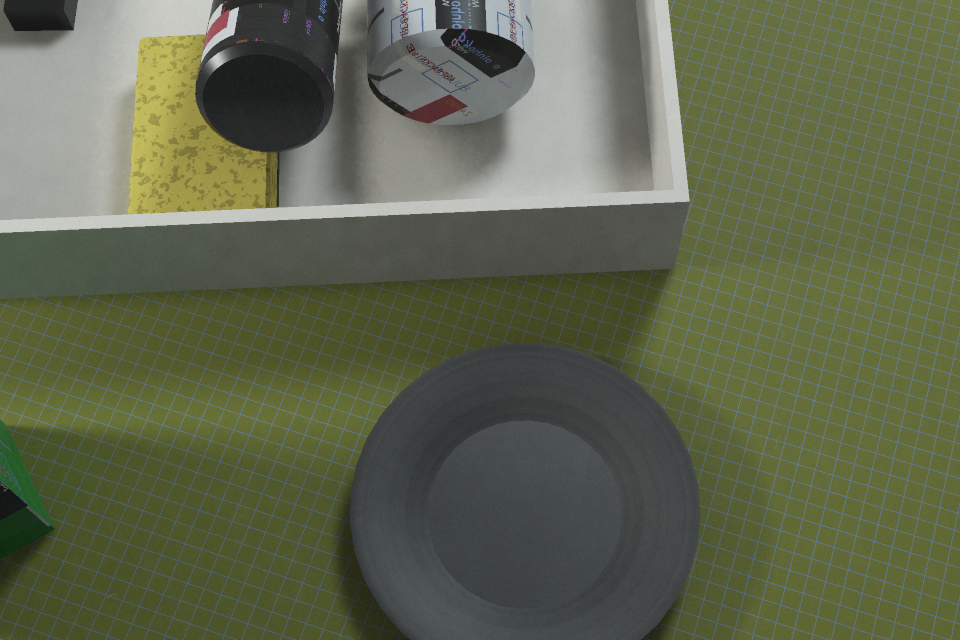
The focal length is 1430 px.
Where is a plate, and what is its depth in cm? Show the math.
Pixel: (525, 501)
Edge pixels: (351, 491), (698, 491)
Size in the image = 698 - 351 = 347 px
True size: about 16.8 cm
Depth = focal length * true size / size in the image = 1430 * 16.8 / 347 = 69.2 cm
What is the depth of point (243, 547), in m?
0.70
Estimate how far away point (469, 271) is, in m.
0.75
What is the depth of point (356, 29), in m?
0.82
